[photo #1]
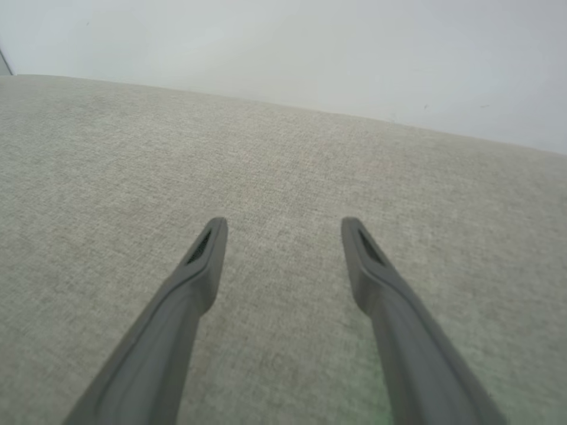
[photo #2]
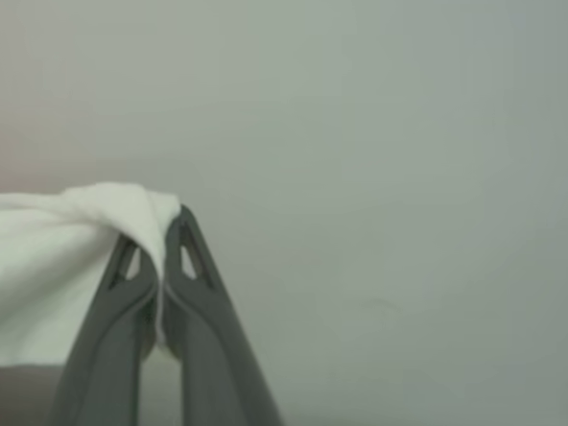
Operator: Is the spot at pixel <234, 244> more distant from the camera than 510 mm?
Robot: no
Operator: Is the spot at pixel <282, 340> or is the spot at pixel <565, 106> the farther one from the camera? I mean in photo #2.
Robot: spot at pixel <282, 340>
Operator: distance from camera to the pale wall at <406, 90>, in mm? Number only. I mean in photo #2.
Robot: 271
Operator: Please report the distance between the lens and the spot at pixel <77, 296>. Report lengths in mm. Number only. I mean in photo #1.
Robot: 106
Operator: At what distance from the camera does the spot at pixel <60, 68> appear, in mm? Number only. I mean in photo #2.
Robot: 226
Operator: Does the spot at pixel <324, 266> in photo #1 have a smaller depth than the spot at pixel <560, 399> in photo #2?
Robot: yes
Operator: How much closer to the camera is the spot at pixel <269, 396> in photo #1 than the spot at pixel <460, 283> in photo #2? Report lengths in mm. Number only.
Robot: 287
